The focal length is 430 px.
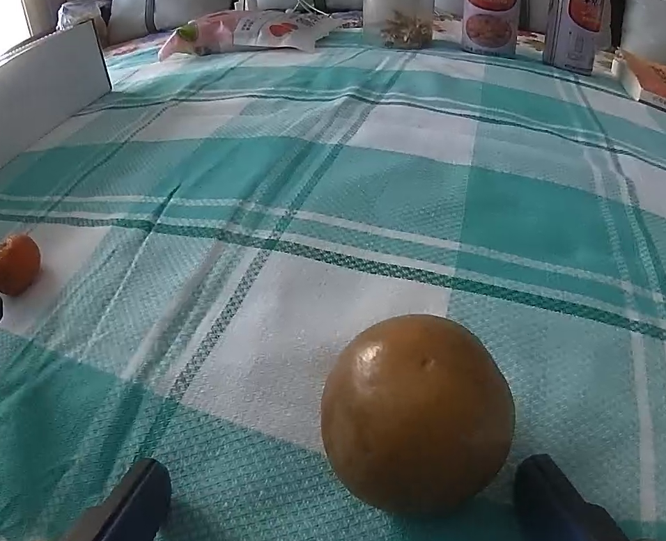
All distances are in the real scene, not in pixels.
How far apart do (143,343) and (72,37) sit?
430 millimetres

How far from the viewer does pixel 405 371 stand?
8.5cm

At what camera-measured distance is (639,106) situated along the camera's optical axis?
0.344m

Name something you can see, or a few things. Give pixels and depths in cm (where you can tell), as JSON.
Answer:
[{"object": "larger brownish-yellow round fruit", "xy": [417, 412], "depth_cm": 8.0}, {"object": "mandarin", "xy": [14, 264], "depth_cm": 17.3}, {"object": "glass jar", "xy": [398, 1]}, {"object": "snack bag", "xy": [257, 33], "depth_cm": 45.1}]

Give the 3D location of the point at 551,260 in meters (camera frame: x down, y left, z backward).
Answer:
(-0.007, -0.093, -0.168)

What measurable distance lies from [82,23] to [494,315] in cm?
51.3

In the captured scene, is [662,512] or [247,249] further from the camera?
[247,249]

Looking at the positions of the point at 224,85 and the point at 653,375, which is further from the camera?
the point at 224,85

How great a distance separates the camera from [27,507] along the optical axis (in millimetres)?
97

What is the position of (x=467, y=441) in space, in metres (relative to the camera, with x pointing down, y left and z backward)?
(0.034, -0.028, -0.079)

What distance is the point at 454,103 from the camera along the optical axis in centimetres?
30.3

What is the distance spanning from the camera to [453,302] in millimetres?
153

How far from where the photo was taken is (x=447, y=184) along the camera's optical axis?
21.4cm

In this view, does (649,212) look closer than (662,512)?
No

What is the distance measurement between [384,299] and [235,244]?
72 millimetres

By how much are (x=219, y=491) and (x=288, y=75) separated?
368 mm

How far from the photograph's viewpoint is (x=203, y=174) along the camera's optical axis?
0.238 meters

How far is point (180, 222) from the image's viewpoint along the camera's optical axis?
20.4 centimetres
